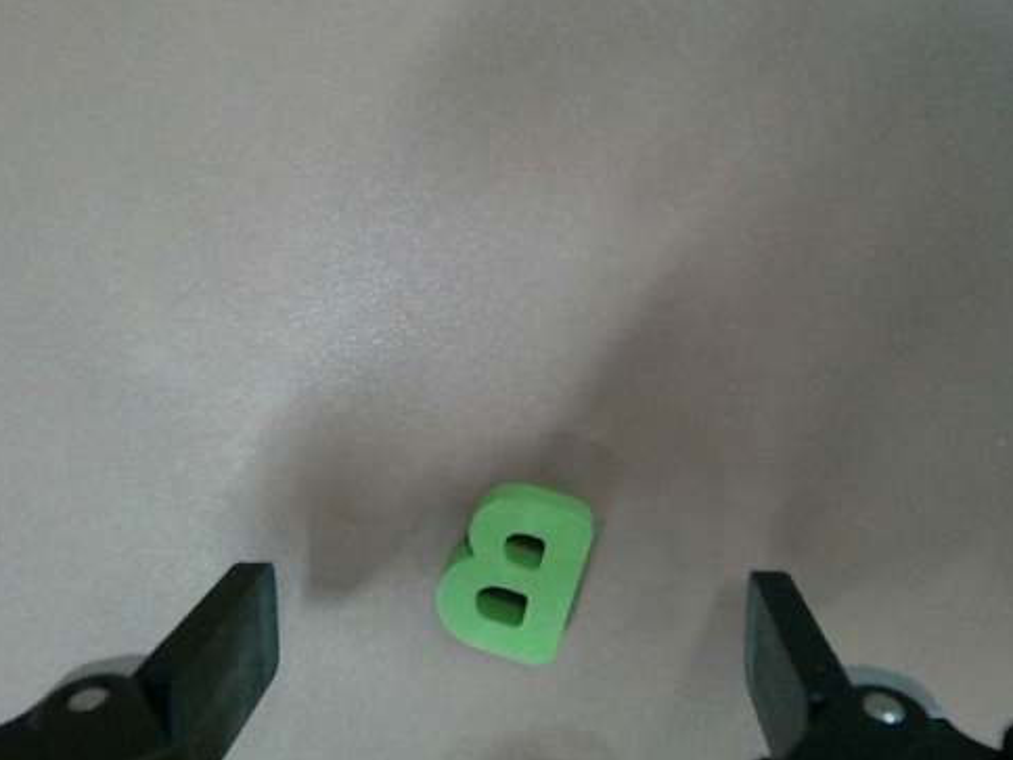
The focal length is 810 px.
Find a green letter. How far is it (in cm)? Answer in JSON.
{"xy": [511, 578], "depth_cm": 15.0}
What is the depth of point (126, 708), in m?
0.10
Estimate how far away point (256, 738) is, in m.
0.17
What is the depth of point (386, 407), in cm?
15.5
